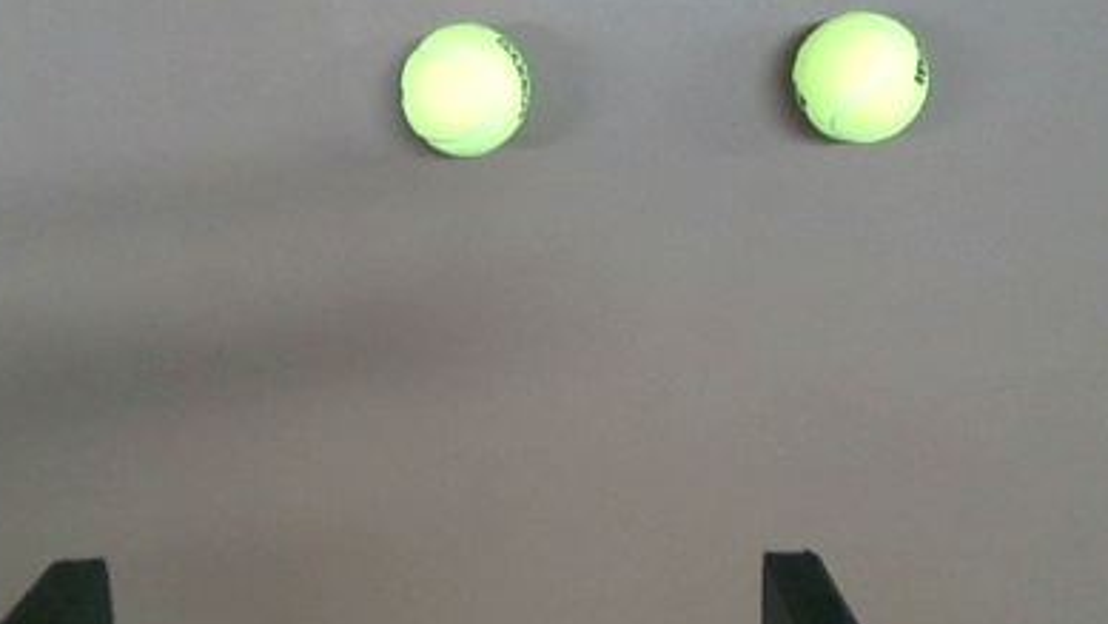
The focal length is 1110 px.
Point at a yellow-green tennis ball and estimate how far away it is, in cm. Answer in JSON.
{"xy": [861, 66], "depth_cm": 55.0}
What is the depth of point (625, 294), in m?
0.627
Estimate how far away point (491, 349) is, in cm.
63.3
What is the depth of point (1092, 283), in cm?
62.1
